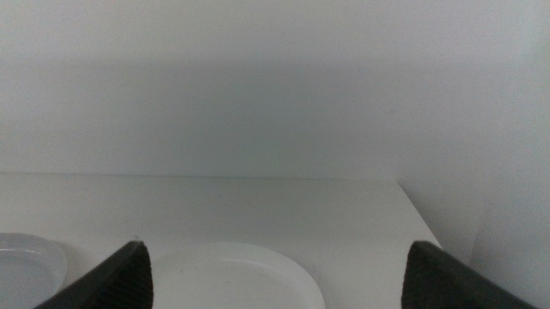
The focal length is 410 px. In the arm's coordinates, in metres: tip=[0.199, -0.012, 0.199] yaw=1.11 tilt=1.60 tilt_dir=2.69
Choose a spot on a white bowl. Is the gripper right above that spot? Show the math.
White bowl: at (237, 286)
Going straight down, the gripper lands: below the picture
Error right in the picture: about -0.026 m
Error up in the picture: about 0.255 m
Picture right, in the arm's axes = (cos(yaw), sin(yaw)) = (cos(1.11), sin(1.11)) = (0.445, 0.896)
Picture up, in the arm's axes = (-sin(yaw), cos(yaw)) = (-0.896, 0.445)
Move = error right * picture right + error up * picture up = -0.026 * (0.445, 0.896) + 0.255 * (-0.896, 0.445) = (-0.240, 0.090) m
Goal = tip + move = (0.199, -0.012) + (-0.240, 0.090) = (-0.041, 0.078) m
Distance to move = sqrt((-0.240)^2 + 0.090^2) = 0.256 m
Lined up (within 0.02 m)? 0.256 >= 0.02, so no
